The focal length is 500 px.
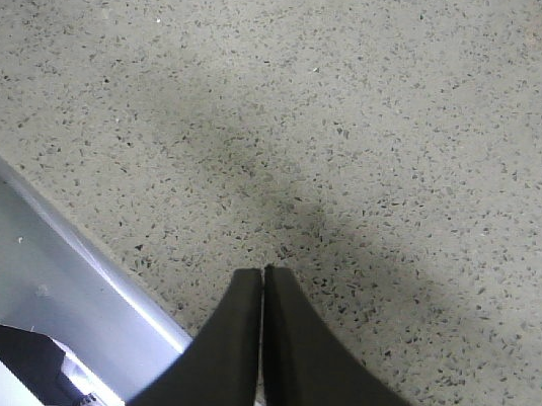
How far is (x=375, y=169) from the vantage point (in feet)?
0.791

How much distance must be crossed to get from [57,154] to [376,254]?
154 millimetres

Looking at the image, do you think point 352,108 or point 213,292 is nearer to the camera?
point 213,292

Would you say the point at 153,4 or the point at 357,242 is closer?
the point at 357,242

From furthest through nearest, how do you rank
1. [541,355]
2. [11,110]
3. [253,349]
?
[11,110]
[541,355]
[253,349]

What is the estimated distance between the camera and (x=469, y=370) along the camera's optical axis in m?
0.207

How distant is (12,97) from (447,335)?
229 millimetres

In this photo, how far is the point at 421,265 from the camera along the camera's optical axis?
0.730ft

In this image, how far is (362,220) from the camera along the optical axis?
0.230 m

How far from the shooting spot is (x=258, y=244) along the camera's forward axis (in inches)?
8.71

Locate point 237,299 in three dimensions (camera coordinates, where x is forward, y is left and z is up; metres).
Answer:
(0.097, 0.006, -0.019)

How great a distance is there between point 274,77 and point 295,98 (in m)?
0.017

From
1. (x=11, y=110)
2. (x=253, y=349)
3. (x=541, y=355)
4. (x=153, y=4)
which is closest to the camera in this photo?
(x=253, y=349)

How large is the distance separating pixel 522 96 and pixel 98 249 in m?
0.226

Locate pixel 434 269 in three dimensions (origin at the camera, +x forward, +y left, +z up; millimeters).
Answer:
(222, -71, -29)

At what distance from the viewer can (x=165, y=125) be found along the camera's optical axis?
0.243 meters

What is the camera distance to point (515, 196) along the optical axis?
0.787ft

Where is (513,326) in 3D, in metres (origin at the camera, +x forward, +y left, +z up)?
(0.214, -0.101, -0.051)

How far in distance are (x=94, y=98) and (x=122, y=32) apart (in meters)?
0.044

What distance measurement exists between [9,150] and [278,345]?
0.200 m

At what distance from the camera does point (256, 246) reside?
0.221m

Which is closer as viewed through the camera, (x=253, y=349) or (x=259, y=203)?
(x=253, y=349)

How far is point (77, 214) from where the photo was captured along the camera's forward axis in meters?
0.221
